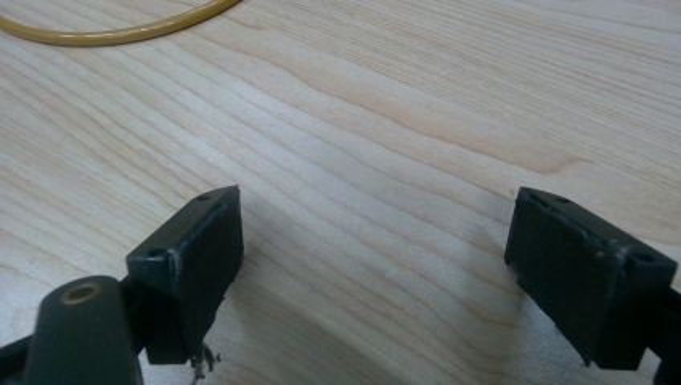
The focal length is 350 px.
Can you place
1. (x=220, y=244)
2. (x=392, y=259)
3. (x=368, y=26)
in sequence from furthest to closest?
(x=368, y=26)
(x=392, y=259)
(x=220, y=244)

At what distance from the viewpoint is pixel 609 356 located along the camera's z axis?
6.3 cm

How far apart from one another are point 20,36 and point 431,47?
6.81 inches

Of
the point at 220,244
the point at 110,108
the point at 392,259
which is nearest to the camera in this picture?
the point at 220,244

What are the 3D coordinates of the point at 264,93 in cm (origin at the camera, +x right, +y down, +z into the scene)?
(-2.9, -3.8, 13.3)

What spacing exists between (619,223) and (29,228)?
0.184 metres

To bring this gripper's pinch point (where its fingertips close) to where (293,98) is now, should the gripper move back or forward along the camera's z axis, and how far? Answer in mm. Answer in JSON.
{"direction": "forward", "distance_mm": 20}

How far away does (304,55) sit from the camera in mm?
143

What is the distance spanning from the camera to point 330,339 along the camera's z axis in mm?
94

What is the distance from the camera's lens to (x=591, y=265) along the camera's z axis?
0.064 metres

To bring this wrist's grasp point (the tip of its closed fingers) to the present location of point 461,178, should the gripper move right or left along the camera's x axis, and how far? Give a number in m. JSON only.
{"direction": "right", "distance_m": 0.032}

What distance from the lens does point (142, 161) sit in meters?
0.120

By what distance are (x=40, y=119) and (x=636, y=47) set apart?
23.7 cm

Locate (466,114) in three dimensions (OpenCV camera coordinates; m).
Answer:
(0.047, -0.029, 0.128)

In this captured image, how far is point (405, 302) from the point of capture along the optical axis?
98mm

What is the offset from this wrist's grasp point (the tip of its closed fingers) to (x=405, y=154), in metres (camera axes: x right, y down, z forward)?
(0.014, -0.019, 0.008)

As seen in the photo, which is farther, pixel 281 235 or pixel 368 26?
pixel 368 26

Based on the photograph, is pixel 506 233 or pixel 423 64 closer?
pixel 506 233

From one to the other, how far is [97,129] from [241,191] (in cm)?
6.2

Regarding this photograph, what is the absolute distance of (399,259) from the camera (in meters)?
0.104

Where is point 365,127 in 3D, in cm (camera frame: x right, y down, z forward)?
(0.9, -2.3, 12.6)

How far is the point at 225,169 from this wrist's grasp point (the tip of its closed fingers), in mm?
50

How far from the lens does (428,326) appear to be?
9.5cm

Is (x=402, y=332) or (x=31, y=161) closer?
(x=402, y=332)

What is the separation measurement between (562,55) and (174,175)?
0.158 metres

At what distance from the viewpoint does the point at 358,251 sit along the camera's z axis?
10.5 cm

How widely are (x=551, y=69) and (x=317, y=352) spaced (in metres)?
0.137
